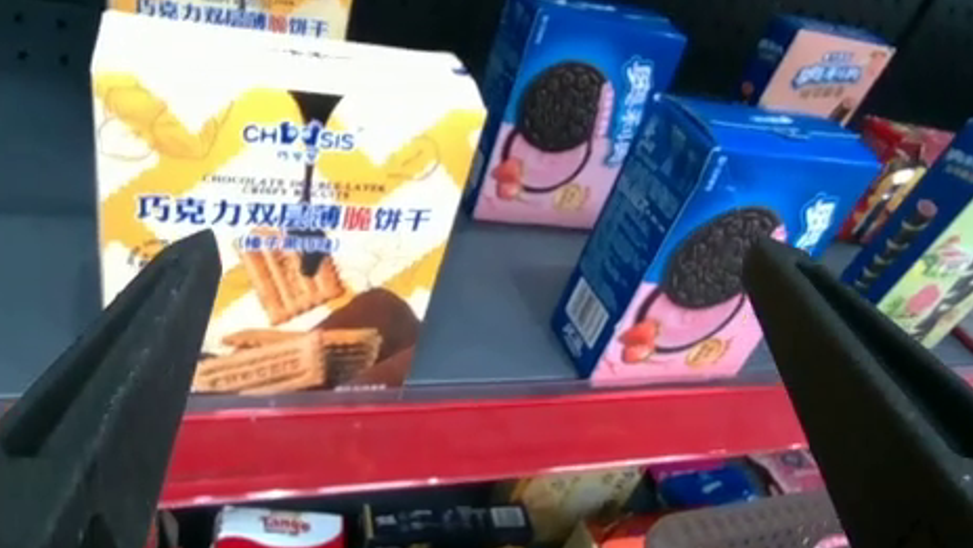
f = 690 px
<question>will need to grip the cream biscuit box at pixel <288, 143>, how wide is it</question>
<answer>11.6 centimeters</answer>
